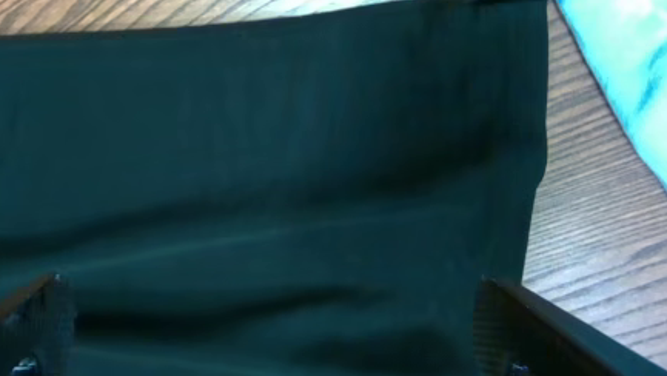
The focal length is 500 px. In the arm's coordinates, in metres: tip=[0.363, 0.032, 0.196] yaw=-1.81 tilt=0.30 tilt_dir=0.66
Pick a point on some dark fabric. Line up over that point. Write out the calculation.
Dark fabric: at (267, 174)
Spot straight below the gripper: (356, 95)
Offset right in the image ~ -0.053 m
Offset up in the image ~ -0.054 m
Image right, in the arm's axes = (cos(yaw), sin(yaw)) = (cos(-1.81), sin(-1.81)) = (-0.237, -0.972)
Image up, in the arm's axes = (-sin(yaw), cos(yaw)) = (0.972, -0.237)
Move = offset right * image right + offset up * image up = -0.053 * (-0.237, -0.972) + (-0.054) * (0.972, -0.237) = (-0.040, 0.064) m
New position = tip + move = (0.363, 0.032) + (-0.040, 0.064) = (0.323, 0.096) m
Distance to move = sqrt((-0.040)**2 + 0.064**2) = 0.075 m
Already lined up (within 0.02 m)? 0.075 >= 0.02, so no
